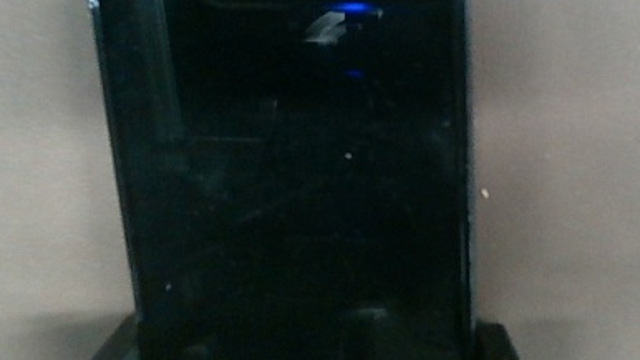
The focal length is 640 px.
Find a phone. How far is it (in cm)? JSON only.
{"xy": [286, 85], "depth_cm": 11.6}
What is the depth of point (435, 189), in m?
0.121
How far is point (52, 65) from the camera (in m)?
0.132
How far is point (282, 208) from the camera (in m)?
0.122
